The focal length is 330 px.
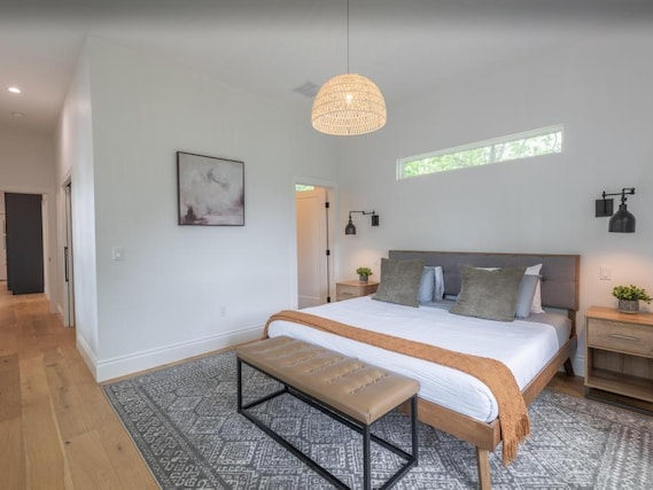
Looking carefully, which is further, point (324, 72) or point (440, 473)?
point (324, 72)

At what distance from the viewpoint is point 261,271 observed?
425 cm

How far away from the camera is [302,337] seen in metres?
2.61

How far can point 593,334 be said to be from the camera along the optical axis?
259cm

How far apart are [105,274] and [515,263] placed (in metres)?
3.97

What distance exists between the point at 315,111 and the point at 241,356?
186cm

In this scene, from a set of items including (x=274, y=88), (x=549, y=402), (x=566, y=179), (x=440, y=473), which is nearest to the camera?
(x=440, y=473)

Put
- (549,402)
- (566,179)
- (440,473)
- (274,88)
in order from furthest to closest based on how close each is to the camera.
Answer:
(274,88)
(566,179)
(549,402)
(440,473)

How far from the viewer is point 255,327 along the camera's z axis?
417 centimetres

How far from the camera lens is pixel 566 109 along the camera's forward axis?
3138mm

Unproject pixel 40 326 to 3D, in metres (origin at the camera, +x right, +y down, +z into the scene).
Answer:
(-4.25, 1.21, 4.78)

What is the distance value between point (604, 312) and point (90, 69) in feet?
15.9

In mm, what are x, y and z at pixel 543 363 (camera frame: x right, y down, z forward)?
(1526, 833, 2324)

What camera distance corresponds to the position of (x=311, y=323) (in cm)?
268

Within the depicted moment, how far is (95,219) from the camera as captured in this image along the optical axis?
2909 mm

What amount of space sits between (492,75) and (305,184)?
2.64 m

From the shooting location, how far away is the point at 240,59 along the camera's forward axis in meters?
3.36

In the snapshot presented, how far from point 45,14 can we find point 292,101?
259 cm

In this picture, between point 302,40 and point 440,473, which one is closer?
point 440,473

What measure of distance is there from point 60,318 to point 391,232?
5.48m

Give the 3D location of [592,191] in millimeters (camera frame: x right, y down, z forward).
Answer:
(2421, -490, 3012)

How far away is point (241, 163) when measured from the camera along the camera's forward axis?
398 centimetres

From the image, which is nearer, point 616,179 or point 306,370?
point 306,370
